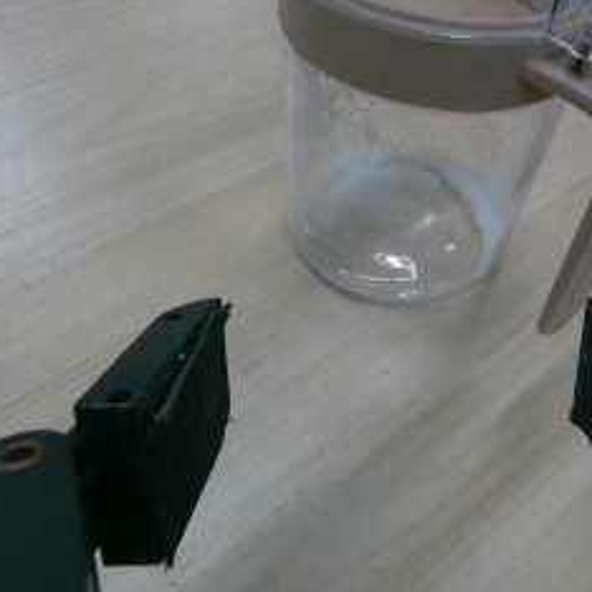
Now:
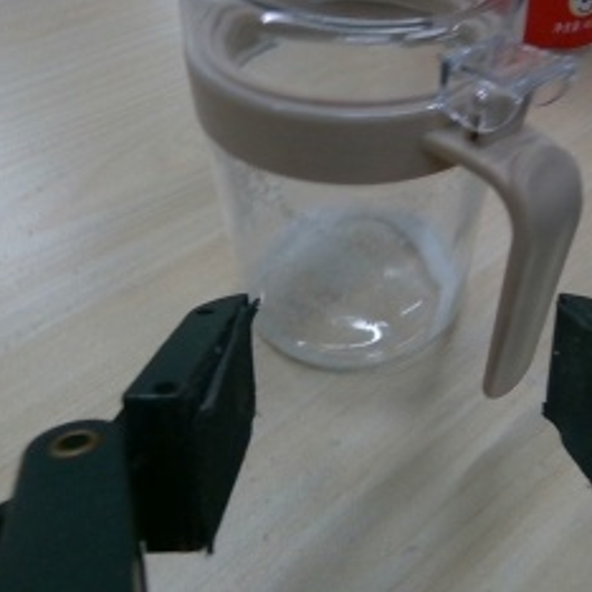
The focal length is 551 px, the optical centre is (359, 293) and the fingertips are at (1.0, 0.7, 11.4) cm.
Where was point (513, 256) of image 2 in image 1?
out of view
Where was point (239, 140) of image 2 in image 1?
[330, 55]
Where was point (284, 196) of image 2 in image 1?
[371, 118]
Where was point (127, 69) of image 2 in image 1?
out of view
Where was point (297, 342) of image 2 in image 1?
[344, 274]
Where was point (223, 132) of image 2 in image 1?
[314, 47]
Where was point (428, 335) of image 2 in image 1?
[471, 278]
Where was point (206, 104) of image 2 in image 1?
[294, 11]
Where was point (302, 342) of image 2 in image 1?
[349, 274]
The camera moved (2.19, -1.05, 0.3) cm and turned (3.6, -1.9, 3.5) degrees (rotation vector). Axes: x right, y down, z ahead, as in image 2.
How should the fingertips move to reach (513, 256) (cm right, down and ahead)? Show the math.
Same point in image 1: out of view, so can't triangulate
Depth ≈ 10.4 cm
Right of the camera = (x − centre x) × depth ÷ focal length = (513 − 359) × 10.4 ÷ 551 = 2.9 cm
Down from the camera = (y − centre y) × depth ÷ focal length = (256 − 293) × 10.4 ÷ 551 = -0.7 cm
Offset = (right, down, depth) − fingertips = (2.9, -0.7, 10.4) − (1.0, 0.7, 11.4) = (1.9, -1.4, -1.0) cm
Between the fingers? maybe
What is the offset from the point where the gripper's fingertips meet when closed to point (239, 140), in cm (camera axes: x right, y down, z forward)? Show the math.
Same point in image 1: (330, 55)
Lens distortion: small
Without the rotation = (330, 55) rotated by (-3.6, 1.9, -3.5) degrees = (336, 97)
Disparity in x = 336 − 239 = 97 px
Pixels from centre = 336 − 359 = -23 px
Depth = (focal length × move right − pixels from centre × move ahead) ÷ disparity = (551 × 2.19 − (-23) × 0.3) ÷ 97 = (1206.69 − (-6.9)) ÷ 97 = 1213.59 ÷ 97 = 12.5 cm
Right of the camera = (x − centre x) × depth ÷ focal length = (239 − 359) × 12.5 ÷ 551 = -2.7 cm
Down from the camera = (y − centre y) × depth ÷ focal length = (140 − 293) × 12.5 ÷ 551 = -3.5 cm
Offset = (right, down, depth) − fingertips = (-2.7, -3.5, 12.5) − (1.0, 0.7, 11.4) = (-3.7, -4.2, 1.1) cm
Between the fingers? no
